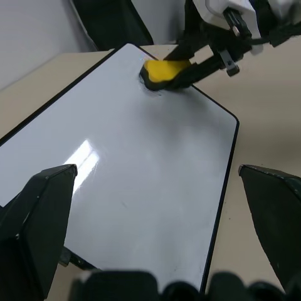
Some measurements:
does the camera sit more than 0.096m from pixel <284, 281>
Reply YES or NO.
NO.
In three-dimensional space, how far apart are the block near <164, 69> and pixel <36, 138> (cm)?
17.7cm.
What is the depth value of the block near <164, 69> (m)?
0.298m.
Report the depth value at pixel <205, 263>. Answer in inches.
8.2in.
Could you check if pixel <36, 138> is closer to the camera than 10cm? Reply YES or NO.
NO.
